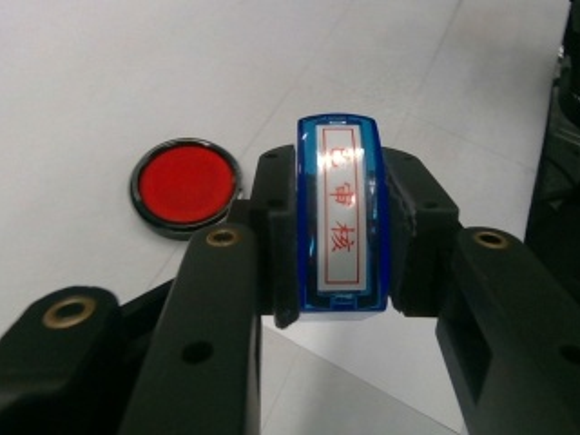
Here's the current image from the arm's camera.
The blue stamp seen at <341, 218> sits 10 centimetres from the camera.
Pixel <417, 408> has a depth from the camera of 20 centimetres.
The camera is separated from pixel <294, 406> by 20 centimetres.
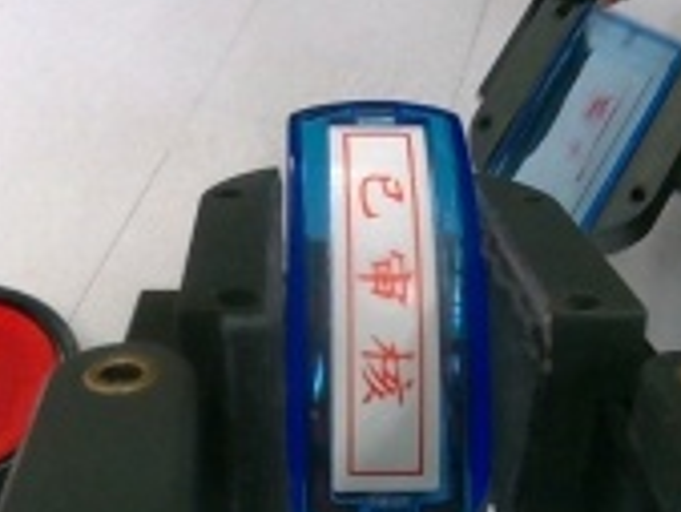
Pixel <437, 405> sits 10 centimetres from the camera.
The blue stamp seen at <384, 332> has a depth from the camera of 10 centimetres.
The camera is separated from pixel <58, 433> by 7 centimetres.
